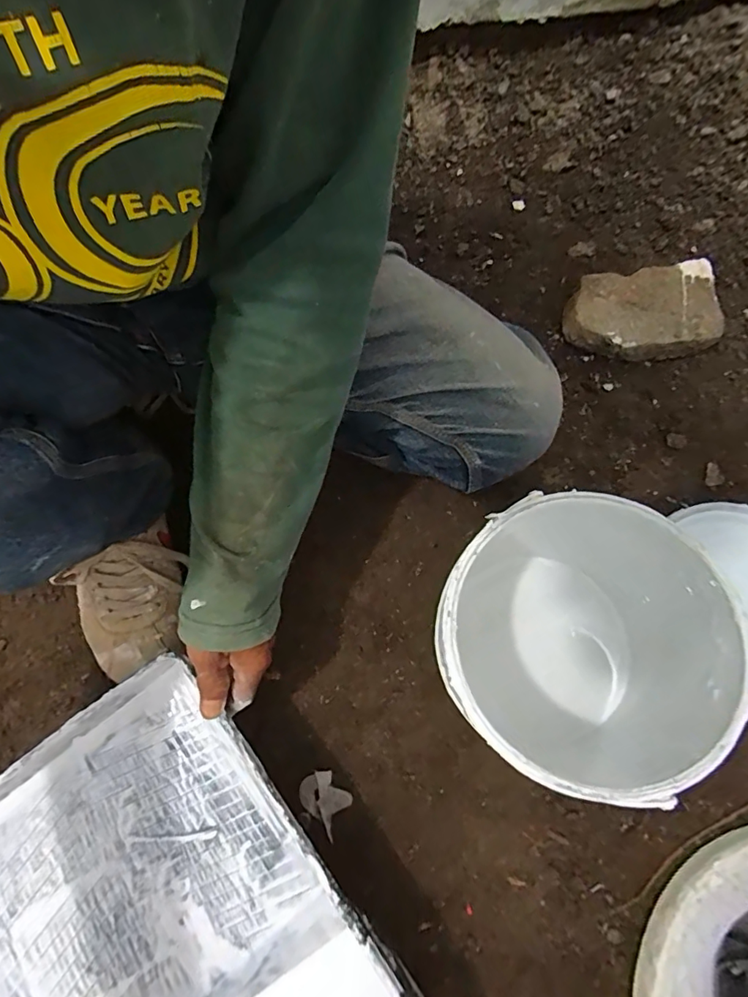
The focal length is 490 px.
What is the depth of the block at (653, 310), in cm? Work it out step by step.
Edges: (561, 326), (720, 303)
Actual size ≈ 18.5 cm
Apparent size = sqrt((720 - 561)^2 + (326 - 303)^2) = 161 px
Depth = focal length * actual size / apparent size = 490 * 18.5 / 161 = 56.3 cm
